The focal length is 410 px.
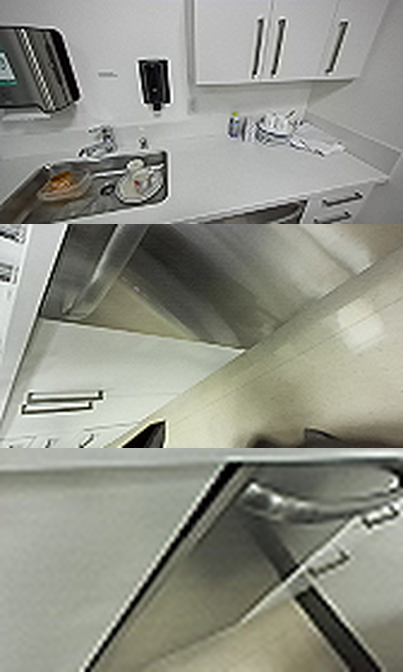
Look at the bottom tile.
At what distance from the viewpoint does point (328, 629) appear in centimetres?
163.7

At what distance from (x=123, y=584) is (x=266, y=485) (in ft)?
0.730

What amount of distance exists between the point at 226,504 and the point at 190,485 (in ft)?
0.184

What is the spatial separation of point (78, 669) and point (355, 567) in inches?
44.79

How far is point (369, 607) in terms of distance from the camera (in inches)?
59.63

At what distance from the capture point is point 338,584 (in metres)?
1.581

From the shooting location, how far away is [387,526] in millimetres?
1404

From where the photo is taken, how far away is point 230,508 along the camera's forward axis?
18.54 inches

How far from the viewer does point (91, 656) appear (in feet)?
2.352

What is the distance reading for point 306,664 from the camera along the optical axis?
1.507m

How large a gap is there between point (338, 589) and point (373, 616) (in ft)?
0.548

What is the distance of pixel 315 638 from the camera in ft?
5.345

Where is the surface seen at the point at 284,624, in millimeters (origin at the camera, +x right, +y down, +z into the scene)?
(327, 256, 1587)

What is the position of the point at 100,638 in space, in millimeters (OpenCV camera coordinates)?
(-162, 127, 669)

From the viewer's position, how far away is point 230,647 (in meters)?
1.376

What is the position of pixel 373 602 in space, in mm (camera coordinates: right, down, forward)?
(649, 160, 1498)
